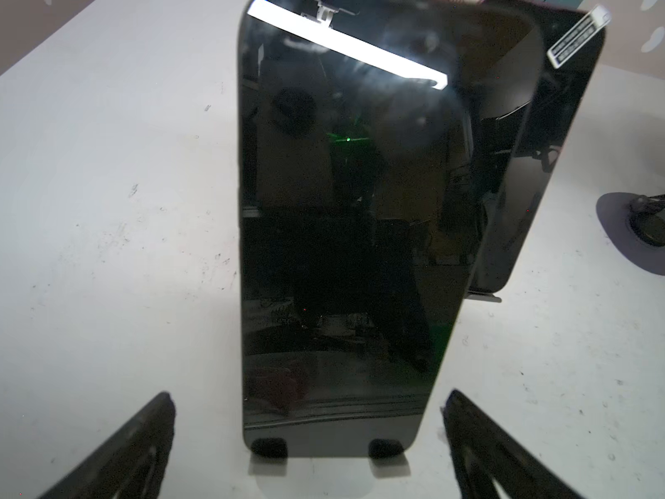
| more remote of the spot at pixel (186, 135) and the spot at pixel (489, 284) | the spot at pixel (186, 135) |
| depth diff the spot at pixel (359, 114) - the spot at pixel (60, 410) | -7.7 cm |
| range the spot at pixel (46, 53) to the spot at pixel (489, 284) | 46.0 cm |
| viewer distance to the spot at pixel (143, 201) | 21.2 cm |
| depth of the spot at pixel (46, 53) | 26.2 cm |
